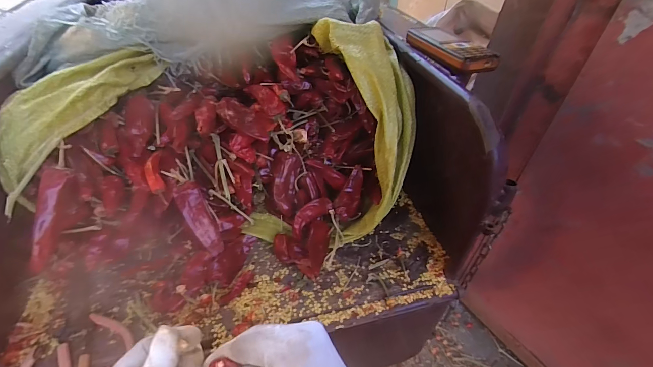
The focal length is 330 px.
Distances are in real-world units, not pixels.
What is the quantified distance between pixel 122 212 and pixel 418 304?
39.6cm

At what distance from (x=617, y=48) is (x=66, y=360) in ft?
2.54

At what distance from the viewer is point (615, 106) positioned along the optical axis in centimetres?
47.2

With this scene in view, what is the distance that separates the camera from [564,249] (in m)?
0.62

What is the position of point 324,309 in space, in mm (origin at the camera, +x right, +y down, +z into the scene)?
(-3, 155, 399)

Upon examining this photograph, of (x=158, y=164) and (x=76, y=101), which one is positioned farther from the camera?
(x=158, y=164)

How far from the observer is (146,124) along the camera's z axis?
44.3 centimetres

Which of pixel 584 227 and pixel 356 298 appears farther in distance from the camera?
pixel 584 227

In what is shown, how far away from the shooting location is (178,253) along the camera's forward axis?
1.463ft

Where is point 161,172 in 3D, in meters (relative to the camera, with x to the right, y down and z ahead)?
(-0.219, -0.014, 0.431)

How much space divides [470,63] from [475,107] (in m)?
0.07

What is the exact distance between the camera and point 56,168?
34.6cm

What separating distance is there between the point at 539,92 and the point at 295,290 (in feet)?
1.66

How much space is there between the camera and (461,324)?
845 mm

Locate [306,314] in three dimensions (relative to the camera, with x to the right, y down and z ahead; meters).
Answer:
(-0.025, 0.159, 0.393)

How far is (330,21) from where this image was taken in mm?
419

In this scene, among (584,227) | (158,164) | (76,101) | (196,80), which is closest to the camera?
(76,101)

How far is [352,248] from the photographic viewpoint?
1.546 feet

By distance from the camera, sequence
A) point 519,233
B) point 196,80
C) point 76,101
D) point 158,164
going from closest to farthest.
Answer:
point 76,101 < point 158,164 < point 196,80 < point 519,233

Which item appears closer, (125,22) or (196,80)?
(125,22)

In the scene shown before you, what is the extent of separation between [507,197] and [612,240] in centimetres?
33.2

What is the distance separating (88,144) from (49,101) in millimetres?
68

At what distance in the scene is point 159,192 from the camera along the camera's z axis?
41.7cm
